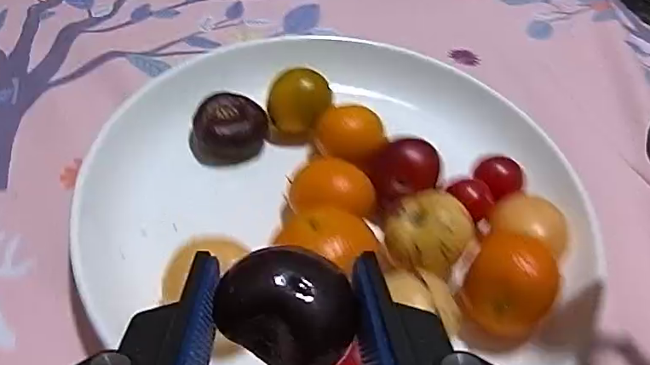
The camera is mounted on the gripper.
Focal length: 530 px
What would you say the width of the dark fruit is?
3.1 cm

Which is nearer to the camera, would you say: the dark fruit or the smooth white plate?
The dark fruit

